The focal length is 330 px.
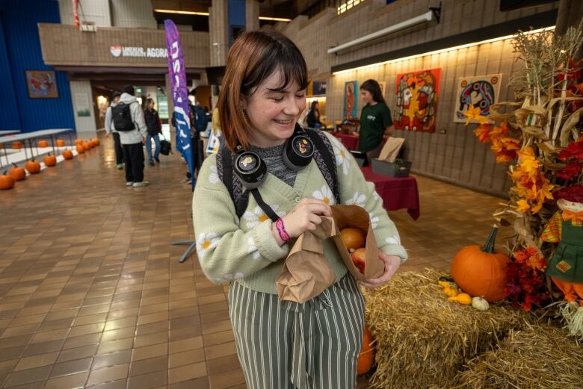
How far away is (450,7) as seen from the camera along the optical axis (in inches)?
271

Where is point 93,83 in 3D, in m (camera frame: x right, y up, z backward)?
(-12.17, 6.81, -20.41)

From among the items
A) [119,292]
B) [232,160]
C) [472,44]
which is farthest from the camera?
[472,44]

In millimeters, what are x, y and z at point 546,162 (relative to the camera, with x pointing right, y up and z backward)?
(1412, 178, -1834)

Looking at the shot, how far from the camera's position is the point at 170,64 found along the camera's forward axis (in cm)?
331

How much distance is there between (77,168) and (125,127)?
3610 millimetres

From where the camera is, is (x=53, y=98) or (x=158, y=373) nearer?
(x=158, y=373)

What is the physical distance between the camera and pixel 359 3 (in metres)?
10.3

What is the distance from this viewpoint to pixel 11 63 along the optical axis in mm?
18484

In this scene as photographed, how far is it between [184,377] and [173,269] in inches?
59.8

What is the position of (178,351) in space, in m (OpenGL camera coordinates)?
(-0.79, -1.10, -2.31)

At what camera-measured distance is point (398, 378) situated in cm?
191

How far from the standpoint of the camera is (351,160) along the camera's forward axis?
1.26m

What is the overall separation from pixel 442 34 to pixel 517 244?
6.48m

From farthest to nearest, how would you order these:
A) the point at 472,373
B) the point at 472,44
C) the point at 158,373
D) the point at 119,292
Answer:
1. the point at 472,44
2. the point at 119,292
3. the point at 158,373
4. the point at 472,373

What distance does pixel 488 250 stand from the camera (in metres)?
2.29

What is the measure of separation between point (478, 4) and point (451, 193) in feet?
11.8

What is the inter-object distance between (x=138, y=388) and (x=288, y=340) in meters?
1.47

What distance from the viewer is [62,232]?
440 cm

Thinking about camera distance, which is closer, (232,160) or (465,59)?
(232,160)

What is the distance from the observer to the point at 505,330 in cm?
201

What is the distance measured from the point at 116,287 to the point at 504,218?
3.29m

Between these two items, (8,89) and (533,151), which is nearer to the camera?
(533,151)
